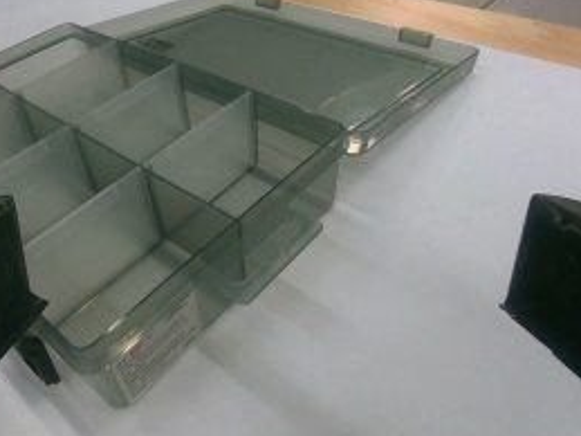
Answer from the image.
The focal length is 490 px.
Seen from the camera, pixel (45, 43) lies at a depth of 273 millimetres.
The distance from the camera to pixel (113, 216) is 177 millimetres.
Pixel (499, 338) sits 178 millimetres from the camera.
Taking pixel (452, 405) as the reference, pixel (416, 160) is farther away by 87 millimetres.
